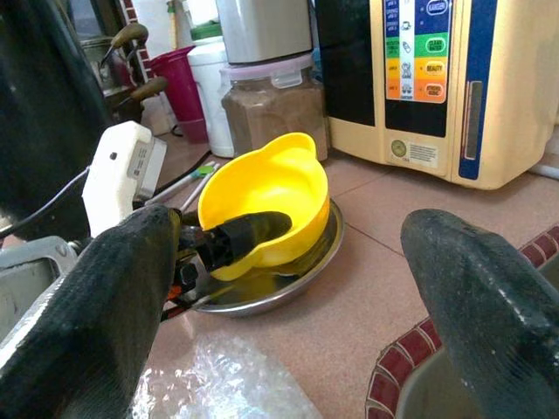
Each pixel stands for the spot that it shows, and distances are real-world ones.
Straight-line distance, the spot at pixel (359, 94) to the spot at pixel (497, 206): 0.189 m.
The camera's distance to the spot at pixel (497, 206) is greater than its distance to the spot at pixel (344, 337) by 0.101 m.
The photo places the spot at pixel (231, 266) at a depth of 0.252 m.
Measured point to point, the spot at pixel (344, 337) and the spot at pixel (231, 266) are 0.092 m apart.
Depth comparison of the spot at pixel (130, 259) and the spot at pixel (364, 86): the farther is the spot at pixel (364, 86).
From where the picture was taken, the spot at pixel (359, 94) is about 0.407 m away.
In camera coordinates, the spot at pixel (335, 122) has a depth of 0.465 m.
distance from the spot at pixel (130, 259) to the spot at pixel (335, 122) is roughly 0.427 m
